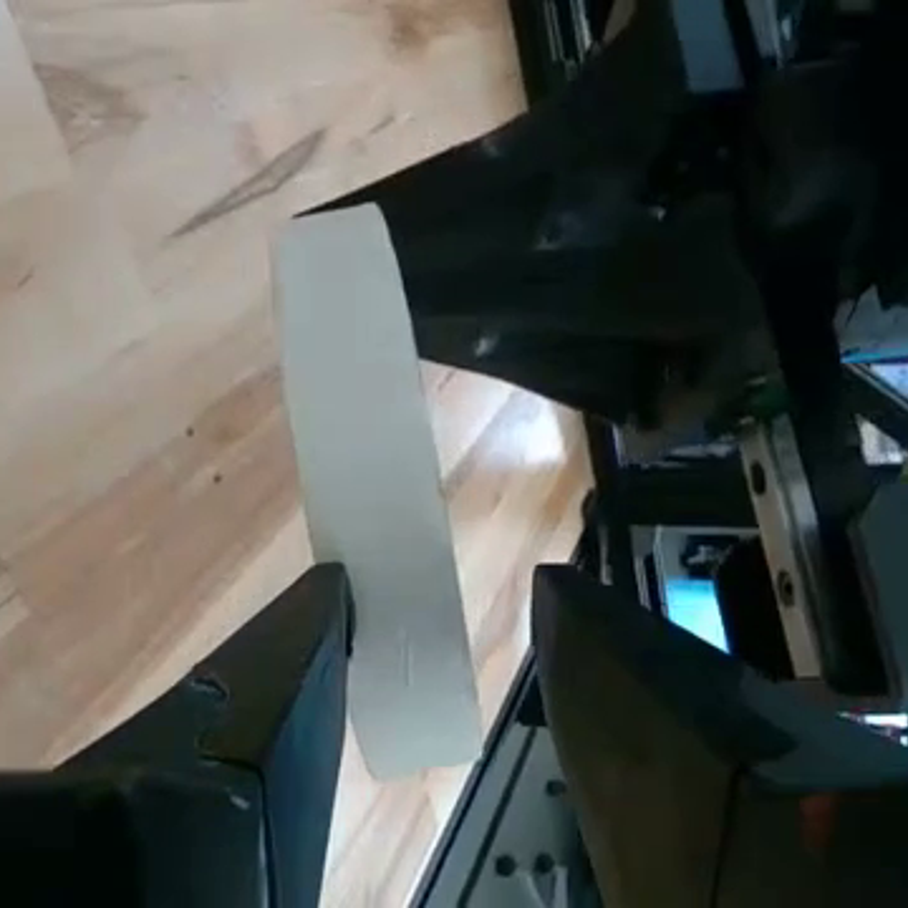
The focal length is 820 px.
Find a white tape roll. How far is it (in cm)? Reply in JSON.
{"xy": [351, 379], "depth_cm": 10.9}
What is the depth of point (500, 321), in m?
0.149
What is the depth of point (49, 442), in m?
0.201
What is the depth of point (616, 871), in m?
0.079
